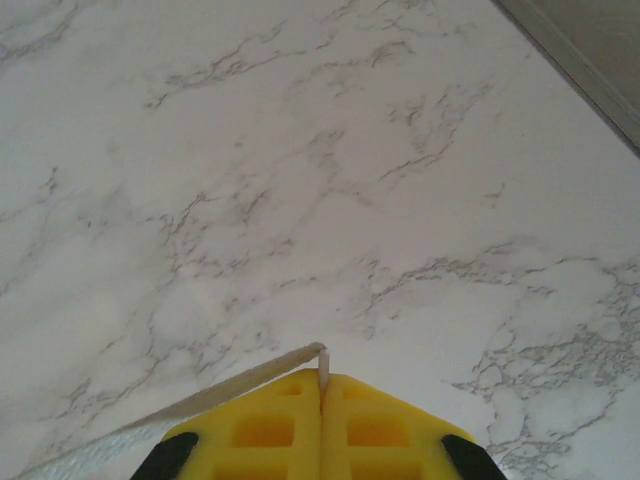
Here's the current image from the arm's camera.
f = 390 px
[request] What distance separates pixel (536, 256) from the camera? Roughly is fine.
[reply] 8 in or so.
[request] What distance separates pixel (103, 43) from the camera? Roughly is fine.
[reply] 10 in or so.
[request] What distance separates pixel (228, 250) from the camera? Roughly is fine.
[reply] 8 in or so.
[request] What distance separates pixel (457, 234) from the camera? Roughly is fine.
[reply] 8 in or so.
